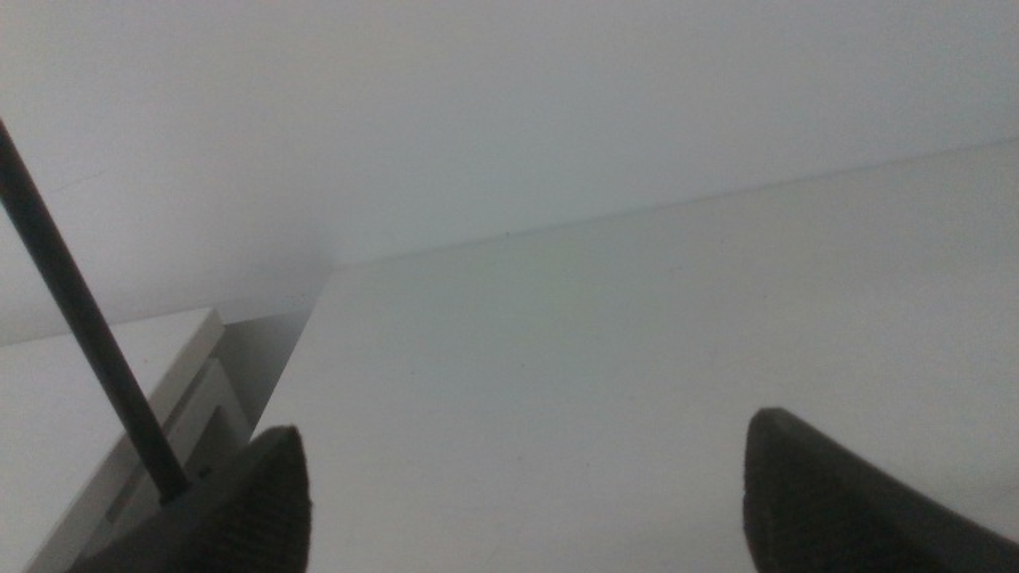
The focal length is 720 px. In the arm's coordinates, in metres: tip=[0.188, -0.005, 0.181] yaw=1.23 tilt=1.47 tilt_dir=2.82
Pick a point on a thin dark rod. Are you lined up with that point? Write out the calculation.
Thin dark rod: at (80, 303)
Going straight down, the gripper lands: below the image
Gap right in the image ≈ -0.265 m
Gap up in the image ≈ 0.274 m
Image right, in the arm's axes = (cos(yaw), sin(yaw)) = (cos(1.23), sin(1.23)) = (0.334, 0.942)
Image up, in the arm's axes = (-sin(yaw), cos(yaw)) = (-0.942, 0.334)
Move = gap right × image right + gap up × image up = -0.265 × (0.334, 0.942) + 0.274 × (-0.942, 0.334) = (-0.347, -0.158) m
New position = tip + move = (0.188, -0.005) + (-0.347, -0.158) = (-0.159, -0.163) m
Distance to move = √((-0.347)² + (-0.158)²) = 0.381 m
Lined up (within 0.02 m)? 0.381 ≥ 0.02, so no
